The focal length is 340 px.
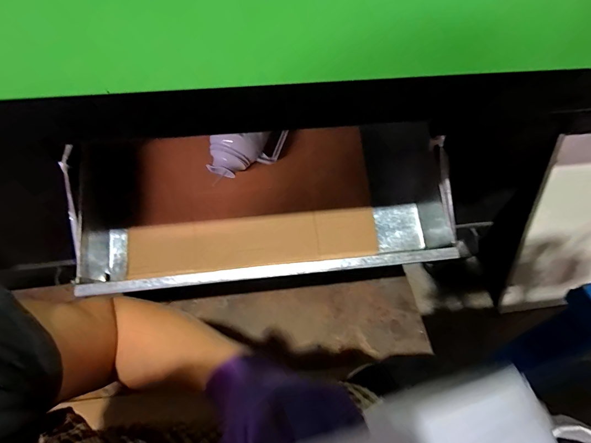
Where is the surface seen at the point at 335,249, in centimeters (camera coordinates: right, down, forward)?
(11.7, 8.1, 97.6)

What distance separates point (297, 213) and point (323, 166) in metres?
0.155

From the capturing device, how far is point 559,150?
84.3cm

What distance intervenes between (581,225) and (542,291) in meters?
0.239

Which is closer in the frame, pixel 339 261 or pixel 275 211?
pixel 339 261

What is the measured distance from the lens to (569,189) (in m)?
0.891

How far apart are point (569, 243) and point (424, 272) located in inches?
17.12

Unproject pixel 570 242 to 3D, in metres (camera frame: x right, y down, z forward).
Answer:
(0.813, 0.061, 0.993)

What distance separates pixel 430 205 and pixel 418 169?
11.8 cm

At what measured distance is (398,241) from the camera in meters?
0.974

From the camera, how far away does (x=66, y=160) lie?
736mm

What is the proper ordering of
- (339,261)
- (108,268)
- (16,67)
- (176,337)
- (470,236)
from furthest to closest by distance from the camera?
(470,236) → (108,268) → (339,261) → (16,67) → (176,337)

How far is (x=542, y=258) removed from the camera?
1.016m

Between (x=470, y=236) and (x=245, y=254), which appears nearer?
(x=245, y=254)

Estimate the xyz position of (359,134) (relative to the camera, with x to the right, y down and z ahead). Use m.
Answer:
(0.177, -0.240, 0.924)

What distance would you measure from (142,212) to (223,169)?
27.2 cm

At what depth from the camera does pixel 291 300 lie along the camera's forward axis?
101.1 centimetres

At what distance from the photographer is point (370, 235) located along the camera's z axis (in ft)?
3.213

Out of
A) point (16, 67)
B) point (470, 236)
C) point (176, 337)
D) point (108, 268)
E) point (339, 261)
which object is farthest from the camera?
point (470, 236)

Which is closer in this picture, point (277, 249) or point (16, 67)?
point (16, 67)

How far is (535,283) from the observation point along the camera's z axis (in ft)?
3.442

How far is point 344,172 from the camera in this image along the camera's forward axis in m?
0.954

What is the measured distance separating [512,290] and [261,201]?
833 millimetres
